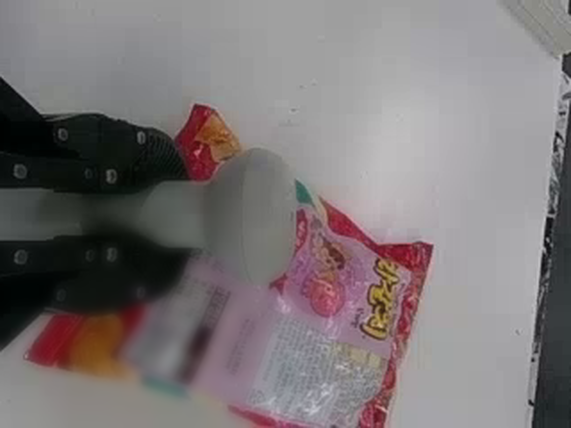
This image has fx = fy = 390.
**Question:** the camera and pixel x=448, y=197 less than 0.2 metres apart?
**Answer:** No.

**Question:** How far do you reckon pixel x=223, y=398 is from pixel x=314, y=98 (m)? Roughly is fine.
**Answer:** 0.24 metres.

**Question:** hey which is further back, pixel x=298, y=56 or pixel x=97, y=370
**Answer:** Pixel x=298, y=56.

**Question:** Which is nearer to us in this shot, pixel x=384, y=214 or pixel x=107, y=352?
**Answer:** Pixel x=107, y=352.

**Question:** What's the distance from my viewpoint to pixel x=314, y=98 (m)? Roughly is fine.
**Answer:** 0.34 metres.

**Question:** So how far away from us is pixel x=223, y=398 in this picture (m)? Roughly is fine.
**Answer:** 0.23 metres.

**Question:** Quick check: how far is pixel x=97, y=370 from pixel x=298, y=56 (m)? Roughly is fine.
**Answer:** 0.27 metres.

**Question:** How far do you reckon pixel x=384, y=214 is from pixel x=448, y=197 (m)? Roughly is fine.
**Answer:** 0.10 metres.

